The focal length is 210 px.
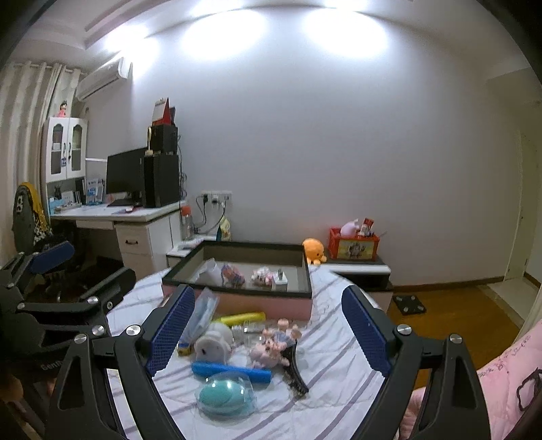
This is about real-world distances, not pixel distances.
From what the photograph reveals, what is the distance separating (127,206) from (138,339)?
1.639 metres

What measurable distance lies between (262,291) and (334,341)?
14.2cm

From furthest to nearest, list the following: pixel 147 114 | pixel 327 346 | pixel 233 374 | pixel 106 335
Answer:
pixel 147 114 → pixel 327 346 → pixel 233 374 → pixel 106 335

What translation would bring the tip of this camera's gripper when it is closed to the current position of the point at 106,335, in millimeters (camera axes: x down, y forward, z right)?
(18, -54, -85)

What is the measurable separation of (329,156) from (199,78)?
1.197 metres

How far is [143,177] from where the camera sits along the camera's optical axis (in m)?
1.181

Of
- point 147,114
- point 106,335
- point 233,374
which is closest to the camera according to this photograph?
point 106,335

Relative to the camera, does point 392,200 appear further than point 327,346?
Yes

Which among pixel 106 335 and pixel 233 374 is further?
pixel 233 374

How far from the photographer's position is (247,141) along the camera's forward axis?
1.373m

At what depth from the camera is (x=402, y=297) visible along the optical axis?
1.444 meters

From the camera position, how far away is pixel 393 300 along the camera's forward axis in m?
1.423

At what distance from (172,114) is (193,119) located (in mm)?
180

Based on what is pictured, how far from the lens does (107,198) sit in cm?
160.0

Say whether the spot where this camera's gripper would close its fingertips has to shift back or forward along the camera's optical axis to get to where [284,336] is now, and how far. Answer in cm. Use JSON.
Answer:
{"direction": "forward", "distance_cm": 12.0}

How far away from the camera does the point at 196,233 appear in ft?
5.214

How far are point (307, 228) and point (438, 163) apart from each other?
4.121 feet

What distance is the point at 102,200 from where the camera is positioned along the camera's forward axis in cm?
161.1

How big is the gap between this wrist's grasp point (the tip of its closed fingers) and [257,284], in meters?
0.329

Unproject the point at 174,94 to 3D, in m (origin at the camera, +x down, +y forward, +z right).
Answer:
(-1.125, 1.316, -0.748)

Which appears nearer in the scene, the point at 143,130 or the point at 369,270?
the point at 369,270

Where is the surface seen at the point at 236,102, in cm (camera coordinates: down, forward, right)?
(-94.2, 129.4, -21.4)

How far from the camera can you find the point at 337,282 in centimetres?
45.3

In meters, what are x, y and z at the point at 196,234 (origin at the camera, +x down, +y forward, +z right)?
(0.015, 1.583, -0.552)

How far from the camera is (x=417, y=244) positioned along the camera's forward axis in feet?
4.627

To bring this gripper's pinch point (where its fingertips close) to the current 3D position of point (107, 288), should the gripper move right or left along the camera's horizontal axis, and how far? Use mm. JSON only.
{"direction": "left", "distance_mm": 103}

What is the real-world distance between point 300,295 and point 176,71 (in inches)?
75.20
